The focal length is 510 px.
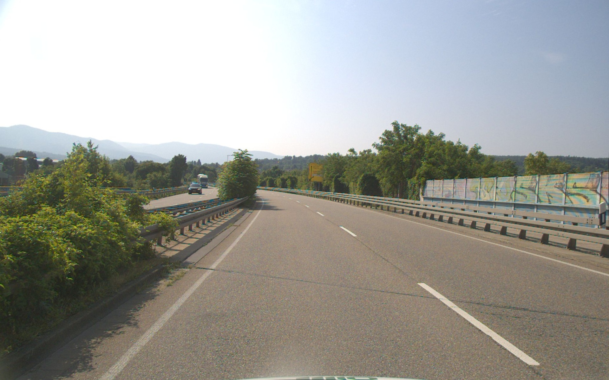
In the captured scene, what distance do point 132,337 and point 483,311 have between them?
4238 mm

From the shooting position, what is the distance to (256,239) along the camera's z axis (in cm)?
1493

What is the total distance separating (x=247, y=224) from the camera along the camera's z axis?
20.5 m

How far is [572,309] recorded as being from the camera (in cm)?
658

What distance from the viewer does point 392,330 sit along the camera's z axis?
557 cm

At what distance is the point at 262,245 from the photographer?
1345 cm

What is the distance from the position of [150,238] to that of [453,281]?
5.57 meters

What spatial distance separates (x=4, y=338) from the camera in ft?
14.7

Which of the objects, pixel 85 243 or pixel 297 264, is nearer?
pixel 85 243

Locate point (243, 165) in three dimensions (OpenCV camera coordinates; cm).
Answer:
(-476, -150, 3706)

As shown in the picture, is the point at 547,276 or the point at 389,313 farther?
the point at 547,276

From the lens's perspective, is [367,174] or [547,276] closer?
[547,276]

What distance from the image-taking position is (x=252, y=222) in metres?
21.6

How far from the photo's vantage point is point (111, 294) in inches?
256

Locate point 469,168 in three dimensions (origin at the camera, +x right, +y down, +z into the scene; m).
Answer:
(11.18, -1.25, 35.85)

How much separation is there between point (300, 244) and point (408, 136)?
33995mm

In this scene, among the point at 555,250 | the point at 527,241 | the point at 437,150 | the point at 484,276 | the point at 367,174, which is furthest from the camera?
the point at 367,174

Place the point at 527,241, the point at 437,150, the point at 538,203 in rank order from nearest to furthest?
1. the point at 527,241
2. the point at 538,203
3. the point at 437,150

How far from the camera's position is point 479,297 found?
723 cm

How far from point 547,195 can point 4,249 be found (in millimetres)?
19284

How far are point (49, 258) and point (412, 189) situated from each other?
35670mm

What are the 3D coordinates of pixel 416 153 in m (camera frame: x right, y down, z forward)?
(9.42, -2.81, 44.88)

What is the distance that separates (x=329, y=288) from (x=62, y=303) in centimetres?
369
